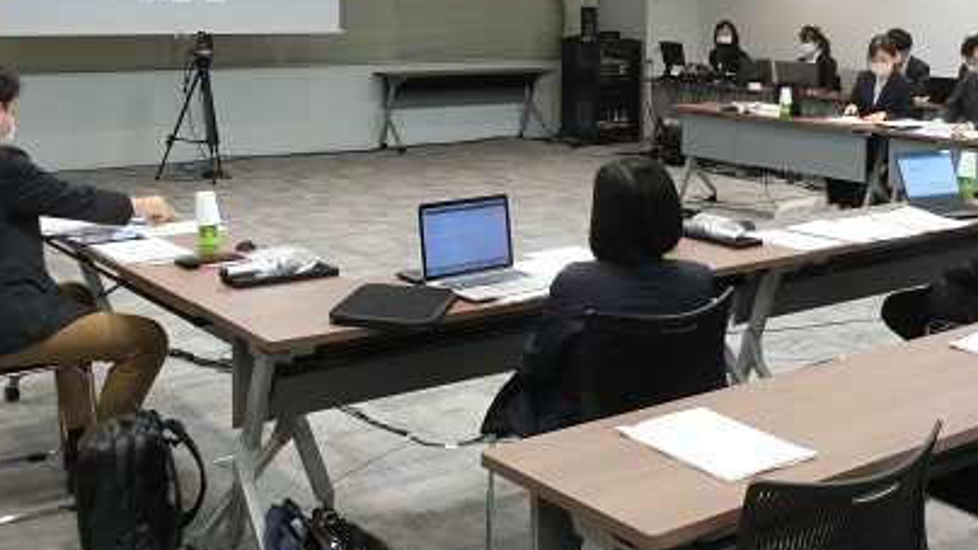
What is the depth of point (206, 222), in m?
4.018
